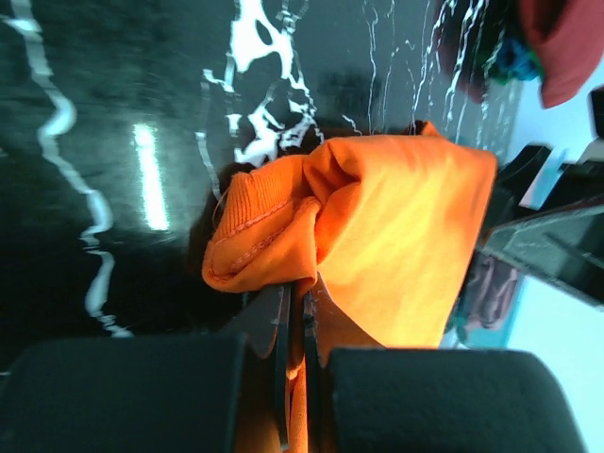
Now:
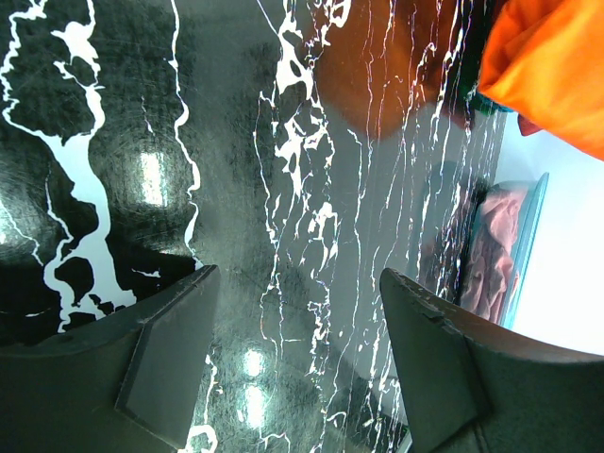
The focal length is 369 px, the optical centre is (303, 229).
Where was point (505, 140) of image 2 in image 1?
[520, 112]
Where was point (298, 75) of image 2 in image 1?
[270, 41]
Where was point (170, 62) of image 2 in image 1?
[17, 21]
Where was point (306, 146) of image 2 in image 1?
[284, 144]
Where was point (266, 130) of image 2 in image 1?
[221, 127]
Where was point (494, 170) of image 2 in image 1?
[507, 146]
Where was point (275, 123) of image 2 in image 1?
[235, 115]
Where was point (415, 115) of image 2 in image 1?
[428, 91]
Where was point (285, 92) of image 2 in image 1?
[249, 68]
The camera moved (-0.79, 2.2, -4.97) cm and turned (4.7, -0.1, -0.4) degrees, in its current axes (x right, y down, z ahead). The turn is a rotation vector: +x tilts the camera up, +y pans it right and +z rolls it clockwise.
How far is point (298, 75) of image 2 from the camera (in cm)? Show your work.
Same point in image 1: (270, 41)
Lens distortion: small
With the camera's turn undone = (270, 41) rotated by (-4.7, 0.1, 0.4) degrees = (273, 77)
Shift in x = 273 - 298 = -25 px
Pixels from centre = 273 - 303 = -30 px
Depth = (focal length * move right - pixels from centre * move ahead) / shift = (369 * (-0.79) - (-30) * (-4.97)) / (-25) = (-291.51 - 149.1) / (-25) = -440.61 / (-25) = 17.6 cm
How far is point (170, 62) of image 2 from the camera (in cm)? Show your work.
Same point in image 1: (17, 21)
Lens distortion: small
With the camera's turn undone = (17, 21) rotated by (-4.7, 0.1, 0.4) degrees = (31, 58)
Shift in x = 31 - 170 = -139 px
Pixels from centre = 31 - 303 = -272 px
Depth = (focal length * move right - pixels from centre * move ahead) / shift = (369 * (-0.79) - (-272) * (-4.97)) / (-139) = (-291.51 - 1351.84) / (-139) = -1643.35 / (-139) = 11.8 cm
